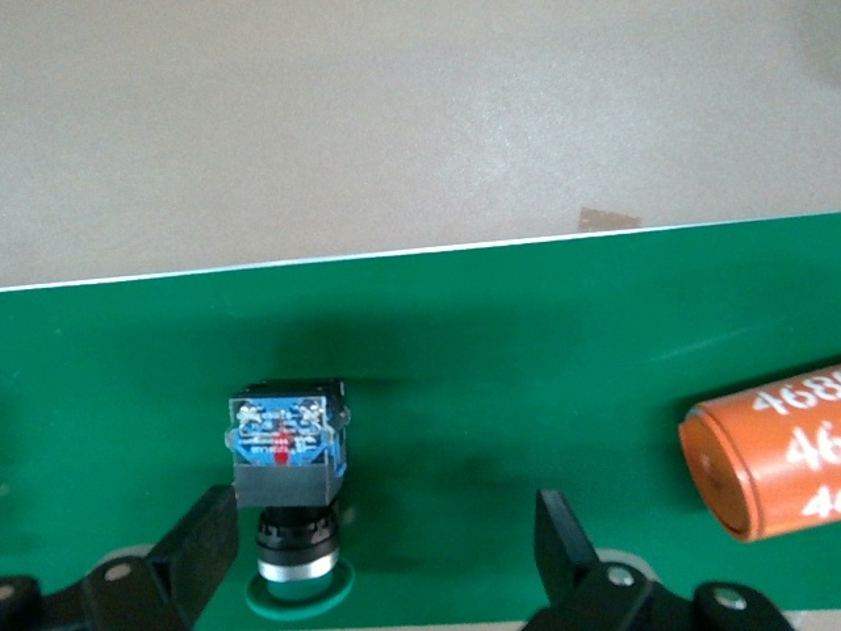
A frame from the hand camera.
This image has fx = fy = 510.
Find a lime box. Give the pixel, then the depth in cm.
I can't spot any lime box.
